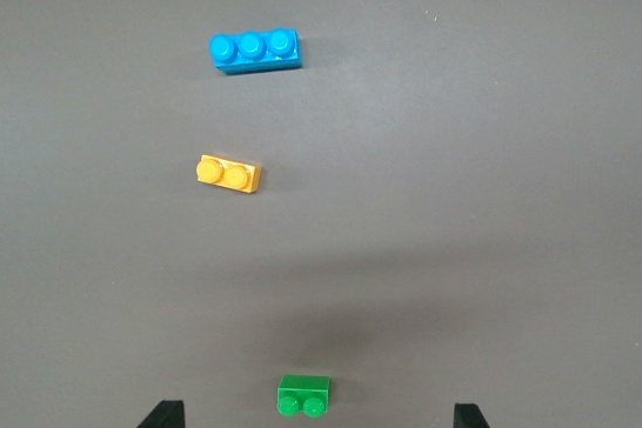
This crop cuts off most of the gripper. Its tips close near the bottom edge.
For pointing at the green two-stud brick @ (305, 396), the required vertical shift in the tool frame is down.
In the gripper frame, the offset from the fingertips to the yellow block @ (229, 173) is 12.6 centimeters to the left, 10.6 centimeters up and 35.7 centimeters forward.
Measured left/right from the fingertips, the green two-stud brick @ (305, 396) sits 4.7 centimeters to the left.
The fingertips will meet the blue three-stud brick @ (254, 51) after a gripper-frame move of 9.3 centimeters to the left, 23.5 centimeters up and 34.3 centimeters forward.
